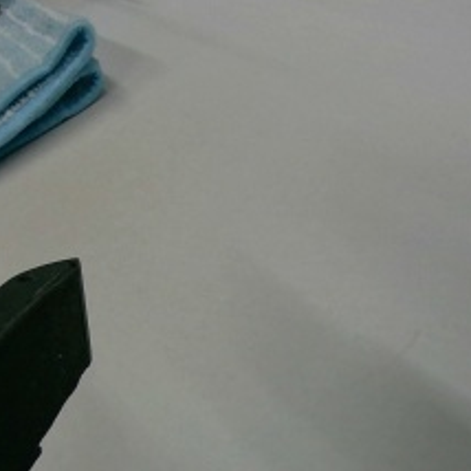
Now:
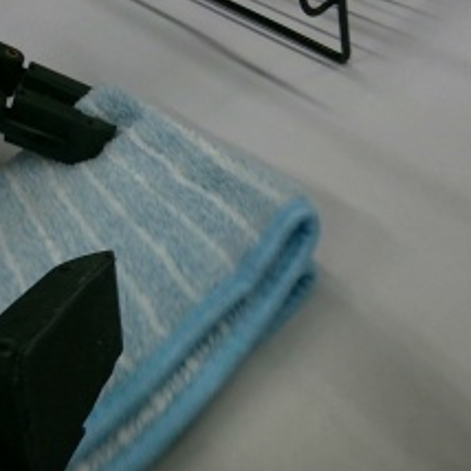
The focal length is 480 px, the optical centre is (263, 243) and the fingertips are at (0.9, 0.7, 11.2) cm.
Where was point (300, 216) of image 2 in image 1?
[76, 28]
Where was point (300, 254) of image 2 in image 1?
[80, 54]
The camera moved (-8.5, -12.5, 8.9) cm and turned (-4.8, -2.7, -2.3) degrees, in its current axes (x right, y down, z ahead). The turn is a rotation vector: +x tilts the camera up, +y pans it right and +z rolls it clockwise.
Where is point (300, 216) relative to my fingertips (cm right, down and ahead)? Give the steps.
Same point in image 1: (76, 28)
Lens distortion: small
Without the rotation = (76, 28) rotated by (4.8, 2.7, 2.3) degrees = (104, -25)
Shift in y = -25 - 216 = -241 px
Pixels from centre = -25 - 243 = -268 px
Depth = (focal length * move down - pixels from centre * move ahead) / shift = (480 * (-12.5) - (-268) * 8.9) / (-241) = (-6000 - (-2385.2)) / (-241) = -3614.8 / (-241) = 15.0 cm
Right of the camera = (x - centre x) * depth / focal length = (300 - 263) * 15.0 / 480 = 1.2 cm
Down from the camera = (y - centre y) * depth / focal length = (216 - 243) * 15.0 / 480 = -0.8 cm
From the fingertips = (right, down, depth) - fingertips = (1.2, -0.8, 15.0) - (0.9, 0.7, 11.2) = (0.3, -1.5, 3.8) cm
Would closing now pinch that exact spot? no
